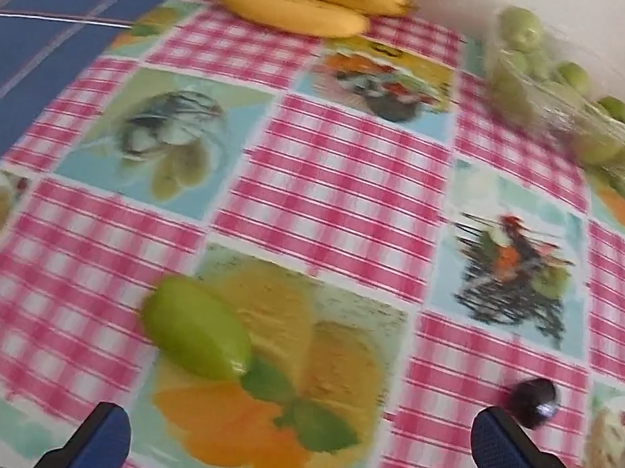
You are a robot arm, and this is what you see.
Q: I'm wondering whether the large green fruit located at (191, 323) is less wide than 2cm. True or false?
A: False
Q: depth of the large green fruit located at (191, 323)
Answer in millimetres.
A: 166mm
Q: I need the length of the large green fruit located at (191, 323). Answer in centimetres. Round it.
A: 5cm
